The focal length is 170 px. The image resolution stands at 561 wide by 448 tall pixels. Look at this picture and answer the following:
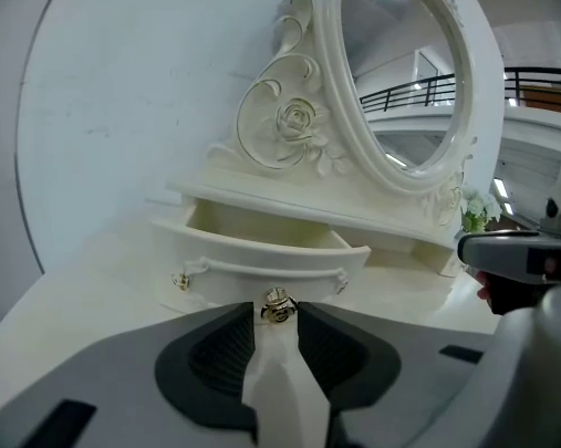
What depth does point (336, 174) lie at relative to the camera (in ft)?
0.94

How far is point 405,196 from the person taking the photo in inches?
13.08

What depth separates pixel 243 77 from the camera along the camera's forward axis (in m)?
0.23

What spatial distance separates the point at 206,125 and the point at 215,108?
0.107 feet

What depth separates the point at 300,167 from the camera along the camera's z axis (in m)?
0.27

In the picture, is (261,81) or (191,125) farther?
(191,125)

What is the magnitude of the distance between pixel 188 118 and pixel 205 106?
1.41 inches

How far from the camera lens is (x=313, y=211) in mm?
157

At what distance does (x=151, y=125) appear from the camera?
226mm

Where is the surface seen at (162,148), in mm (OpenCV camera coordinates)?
(-212, -136, 247)

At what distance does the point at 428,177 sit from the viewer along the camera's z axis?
1.068 ft

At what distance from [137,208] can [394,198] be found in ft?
1.79

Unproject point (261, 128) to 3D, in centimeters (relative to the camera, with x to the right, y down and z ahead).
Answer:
(-2.7, -14.1, 22.6)

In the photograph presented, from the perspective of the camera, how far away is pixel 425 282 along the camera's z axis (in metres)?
0.31

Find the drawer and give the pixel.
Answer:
[266,242]

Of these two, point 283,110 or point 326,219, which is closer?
point 326,219

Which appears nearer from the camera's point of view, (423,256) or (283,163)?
(283,163)

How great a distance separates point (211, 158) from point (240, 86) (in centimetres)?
14.1
